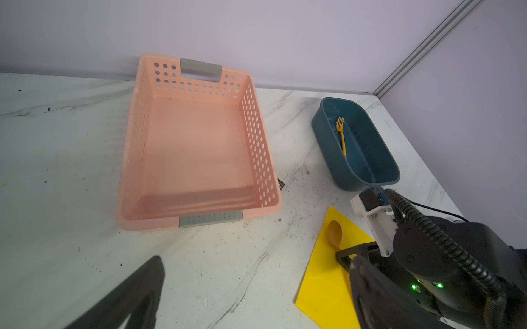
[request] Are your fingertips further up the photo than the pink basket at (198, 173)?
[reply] no
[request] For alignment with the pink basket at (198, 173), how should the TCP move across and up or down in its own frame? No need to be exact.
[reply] 11cm to the left, then 8cm down
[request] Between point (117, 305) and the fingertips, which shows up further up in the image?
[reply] the fingertips
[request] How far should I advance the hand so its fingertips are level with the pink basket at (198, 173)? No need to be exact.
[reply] approx. 24cm
